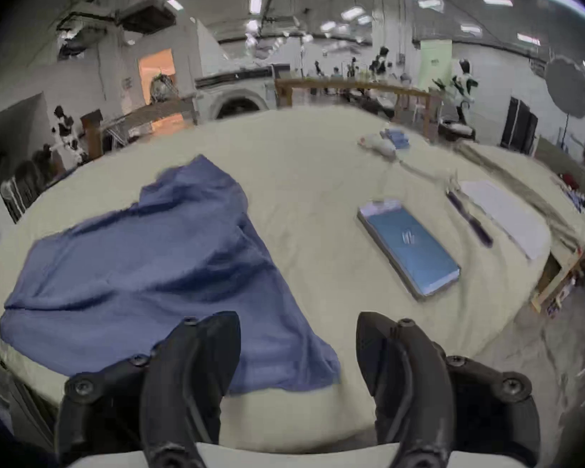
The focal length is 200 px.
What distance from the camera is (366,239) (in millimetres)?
242

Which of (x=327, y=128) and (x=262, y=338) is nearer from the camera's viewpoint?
(x=262, y=338)

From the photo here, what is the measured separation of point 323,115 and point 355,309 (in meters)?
0.868

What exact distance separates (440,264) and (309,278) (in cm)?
15.5

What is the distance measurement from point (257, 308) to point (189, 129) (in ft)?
3.344

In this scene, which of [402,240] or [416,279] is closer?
[416,279]

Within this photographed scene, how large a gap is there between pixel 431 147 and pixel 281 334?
65.5 centimetres

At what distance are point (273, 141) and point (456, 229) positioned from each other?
1.606 ft

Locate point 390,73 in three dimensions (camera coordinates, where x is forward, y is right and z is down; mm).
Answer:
(2839, 1937, -3177)

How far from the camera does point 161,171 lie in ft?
1.506

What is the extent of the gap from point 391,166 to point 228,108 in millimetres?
1394

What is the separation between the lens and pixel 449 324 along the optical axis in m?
0.150

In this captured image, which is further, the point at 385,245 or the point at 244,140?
the point at 244,140

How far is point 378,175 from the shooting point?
0.356 meters

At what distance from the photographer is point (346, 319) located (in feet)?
0.574

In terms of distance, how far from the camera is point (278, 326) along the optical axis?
0.172 meters

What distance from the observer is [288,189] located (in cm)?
33.5

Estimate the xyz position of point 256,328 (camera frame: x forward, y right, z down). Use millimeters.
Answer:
(173, -34, 88)

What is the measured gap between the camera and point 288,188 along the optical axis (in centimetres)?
33.5

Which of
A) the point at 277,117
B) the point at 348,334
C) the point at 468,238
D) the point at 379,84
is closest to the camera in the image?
the point at 348,334

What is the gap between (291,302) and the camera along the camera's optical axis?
18.4 cm

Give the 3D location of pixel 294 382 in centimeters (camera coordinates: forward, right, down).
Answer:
(13.8, 0.1, 12.2)

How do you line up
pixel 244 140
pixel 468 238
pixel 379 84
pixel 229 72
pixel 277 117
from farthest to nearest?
pixel 379 84 → pixel 229 72 → pixel 277 117 → pixel 244 140 → pixel 468 238
